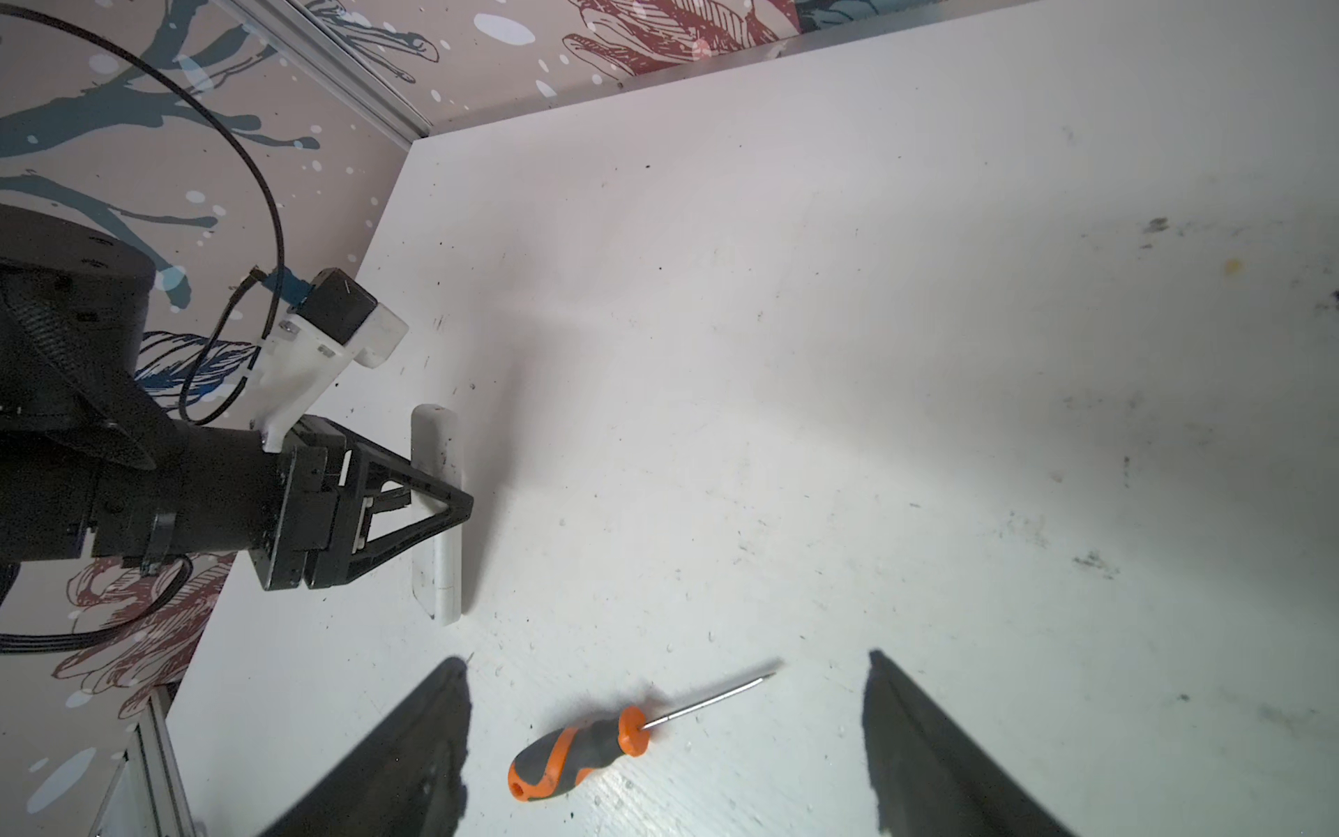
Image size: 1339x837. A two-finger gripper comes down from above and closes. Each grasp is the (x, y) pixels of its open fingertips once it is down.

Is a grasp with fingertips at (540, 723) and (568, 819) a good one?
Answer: Yes

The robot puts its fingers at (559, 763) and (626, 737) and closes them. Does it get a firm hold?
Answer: No

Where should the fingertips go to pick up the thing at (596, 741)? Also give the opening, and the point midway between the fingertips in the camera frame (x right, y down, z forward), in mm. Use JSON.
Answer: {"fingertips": [[584, 697], [599, 808]], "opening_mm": 46, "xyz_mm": [-39, 162, 240]}

